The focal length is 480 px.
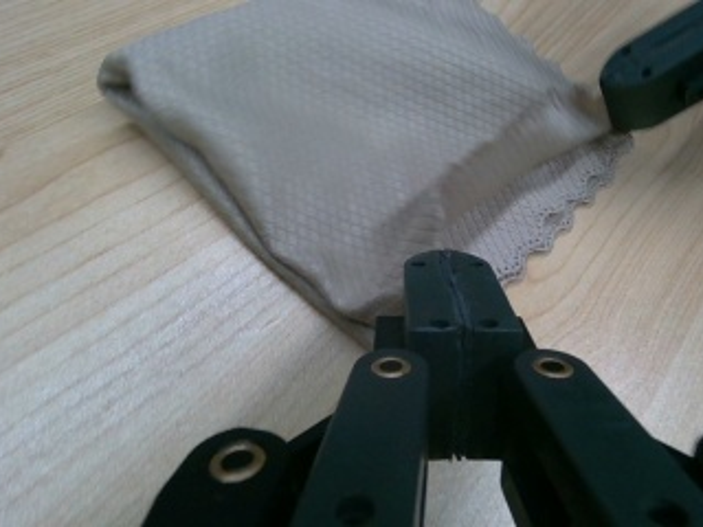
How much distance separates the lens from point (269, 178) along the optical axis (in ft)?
0.45

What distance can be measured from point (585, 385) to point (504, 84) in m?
0.12

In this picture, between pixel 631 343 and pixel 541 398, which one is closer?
pixel 541 398

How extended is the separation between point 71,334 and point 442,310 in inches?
3.50

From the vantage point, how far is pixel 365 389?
0.218 ft

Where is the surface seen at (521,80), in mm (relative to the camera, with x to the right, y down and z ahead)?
(57, -61, 155)

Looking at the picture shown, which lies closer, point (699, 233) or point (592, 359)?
point (592, 359)

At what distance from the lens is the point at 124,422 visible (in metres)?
0.11

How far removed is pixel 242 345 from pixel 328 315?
0.02m

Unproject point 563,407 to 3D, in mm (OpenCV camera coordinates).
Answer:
(26, 18, 57)

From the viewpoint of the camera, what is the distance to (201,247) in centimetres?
13.2

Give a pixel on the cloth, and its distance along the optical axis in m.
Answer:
[348, 141], 0.145 m

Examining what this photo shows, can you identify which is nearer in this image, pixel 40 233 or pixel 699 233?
pixel 40 233

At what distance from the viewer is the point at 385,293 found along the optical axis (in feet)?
0.37

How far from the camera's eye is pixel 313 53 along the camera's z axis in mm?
151

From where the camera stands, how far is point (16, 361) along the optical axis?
0.372 ft

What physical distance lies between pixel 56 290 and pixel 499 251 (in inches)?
4.65

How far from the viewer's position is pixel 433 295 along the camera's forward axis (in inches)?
3.38
